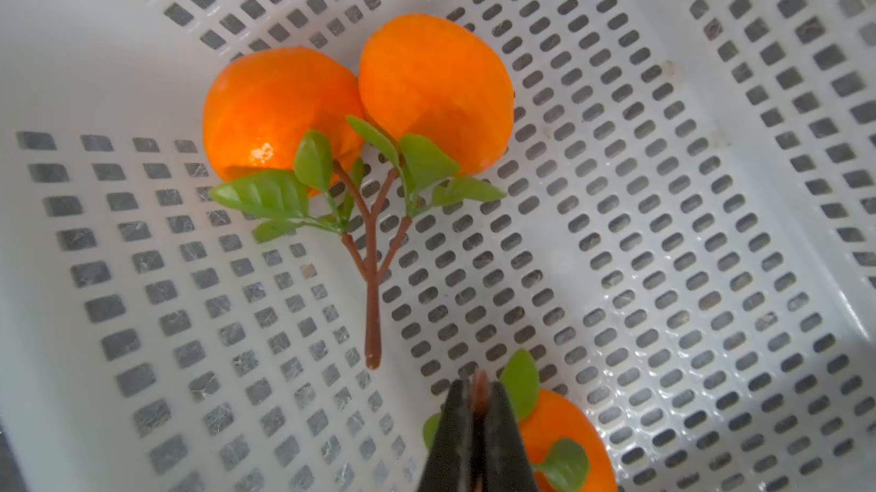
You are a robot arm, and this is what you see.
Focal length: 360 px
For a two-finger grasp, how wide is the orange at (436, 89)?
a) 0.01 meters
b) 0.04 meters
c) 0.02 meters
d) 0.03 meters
b
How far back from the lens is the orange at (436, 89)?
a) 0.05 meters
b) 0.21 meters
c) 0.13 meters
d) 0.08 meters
c
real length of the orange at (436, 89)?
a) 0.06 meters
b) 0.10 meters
a
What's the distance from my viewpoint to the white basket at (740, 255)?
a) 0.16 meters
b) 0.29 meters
a
